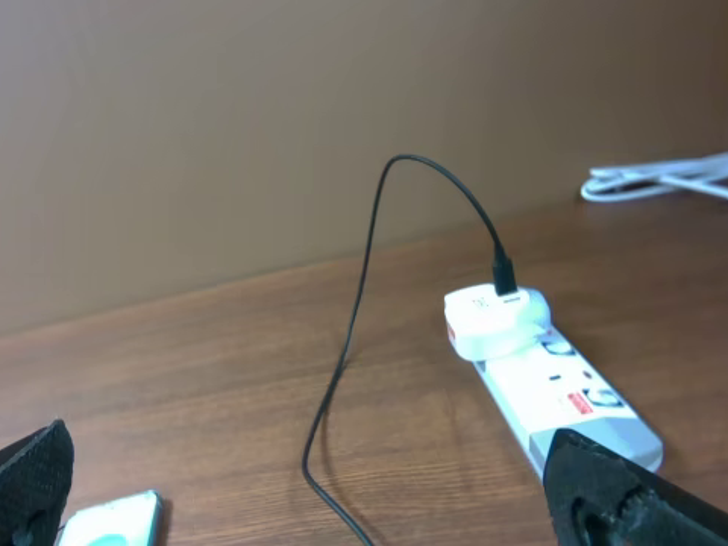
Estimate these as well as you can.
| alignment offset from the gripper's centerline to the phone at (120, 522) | left by 125 mm, then down by 213 mm |
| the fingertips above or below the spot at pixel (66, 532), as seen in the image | above |
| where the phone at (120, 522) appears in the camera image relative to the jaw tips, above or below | below |
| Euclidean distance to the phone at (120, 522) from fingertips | 290 mm |
